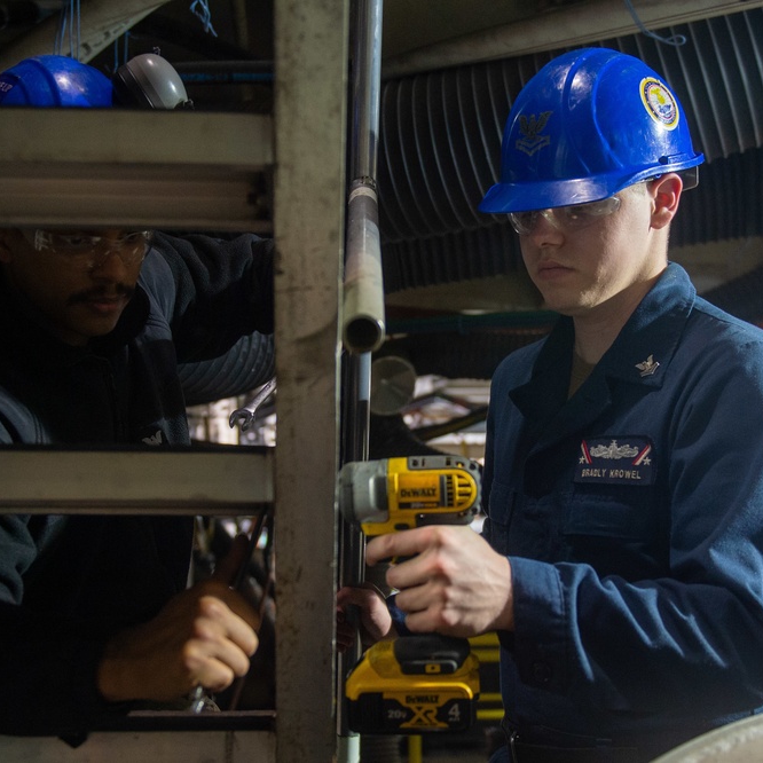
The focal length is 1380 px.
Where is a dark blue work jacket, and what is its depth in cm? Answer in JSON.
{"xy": [659, 521], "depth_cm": 152.5}
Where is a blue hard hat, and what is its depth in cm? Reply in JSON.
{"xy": [589, 133], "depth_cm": 164.2}
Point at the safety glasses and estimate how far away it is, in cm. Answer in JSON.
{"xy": [91, 246], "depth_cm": 156.5}
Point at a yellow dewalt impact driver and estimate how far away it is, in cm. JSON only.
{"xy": [414, 659], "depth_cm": 142.1}
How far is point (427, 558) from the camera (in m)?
1.36
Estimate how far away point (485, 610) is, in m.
1.40
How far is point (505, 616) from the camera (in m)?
1.42
